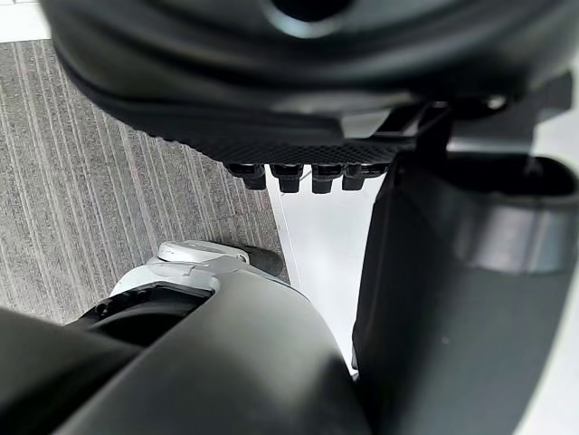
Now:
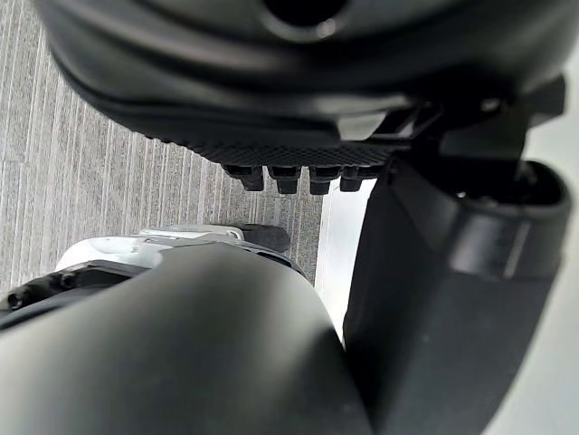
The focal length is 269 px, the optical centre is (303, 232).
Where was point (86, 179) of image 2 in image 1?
[18, 267]
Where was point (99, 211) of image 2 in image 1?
[45, 295]
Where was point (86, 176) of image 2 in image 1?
[16, 263]
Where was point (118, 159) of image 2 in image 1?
[46, 235]
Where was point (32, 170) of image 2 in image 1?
out of view
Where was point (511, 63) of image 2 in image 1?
on the gripper
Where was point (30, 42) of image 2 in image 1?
out of view
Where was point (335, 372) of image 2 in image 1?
on the gripper
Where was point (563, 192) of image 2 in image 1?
on the gripper
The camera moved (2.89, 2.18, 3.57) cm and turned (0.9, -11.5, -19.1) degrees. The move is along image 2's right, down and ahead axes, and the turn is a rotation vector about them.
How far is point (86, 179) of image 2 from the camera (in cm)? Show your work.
In image 1: (18, 267)
Lens distortion: too large to triangulate
Estimated depth ≈ 54.9 cm
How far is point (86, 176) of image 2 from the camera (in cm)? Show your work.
In image 1: (16, 263)
Lens distortion: too large to triangulate
Estimated depth ≈ 54.9 cm
